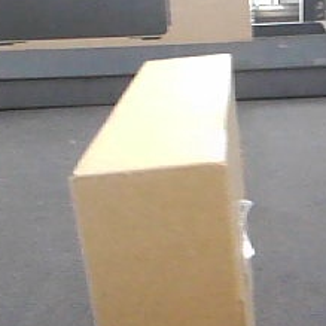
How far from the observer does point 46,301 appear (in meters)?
0.499

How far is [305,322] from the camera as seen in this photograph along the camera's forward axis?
0.444 meters

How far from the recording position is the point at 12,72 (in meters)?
1.012

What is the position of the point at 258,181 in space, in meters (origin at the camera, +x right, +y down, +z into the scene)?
(0.091, 0.017, 0.696)

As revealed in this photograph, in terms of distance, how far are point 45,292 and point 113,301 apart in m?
0.258

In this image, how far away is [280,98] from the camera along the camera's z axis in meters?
0.996

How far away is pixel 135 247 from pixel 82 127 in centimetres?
67.2

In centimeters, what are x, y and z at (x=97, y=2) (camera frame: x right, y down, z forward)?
(-8.6, -21.4, 100.3)

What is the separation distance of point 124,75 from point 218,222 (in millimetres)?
765

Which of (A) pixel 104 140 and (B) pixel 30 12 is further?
(B) pixel 30 12

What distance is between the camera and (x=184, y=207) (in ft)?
0.827

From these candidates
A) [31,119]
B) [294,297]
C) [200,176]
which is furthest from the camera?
[31,119]

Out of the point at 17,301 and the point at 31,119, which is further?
the point at 31,119

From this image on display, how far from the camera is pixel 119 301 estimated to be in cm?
26.3

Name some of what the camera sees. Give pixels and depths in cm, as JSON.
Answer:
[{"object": "dark panel", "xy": [75, 8], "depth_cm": 100.6}, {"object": "package", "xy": [167, 233], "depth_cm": 25.5}]

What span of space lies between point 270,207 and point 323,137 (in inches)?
8.44

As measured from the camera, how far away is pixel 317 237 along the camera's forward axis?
0.561 m

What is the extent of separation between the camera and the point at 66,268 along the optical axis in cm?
54.2
